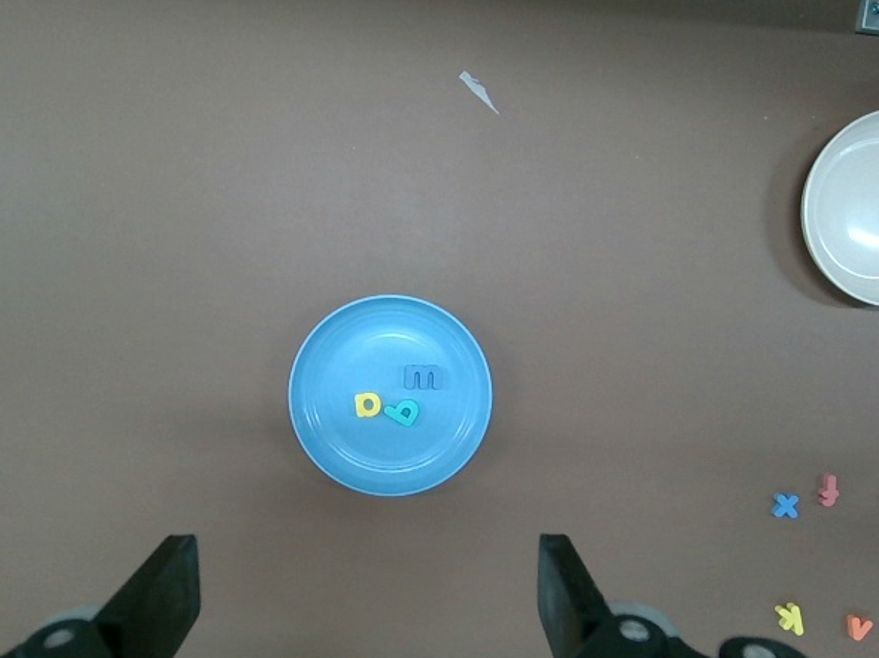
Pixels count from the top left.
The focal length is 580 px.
(1) How distant is the blue plate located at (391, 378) from the gripper fingertips in cm? No need to be exact. Leave out the unit.
Solution: 42
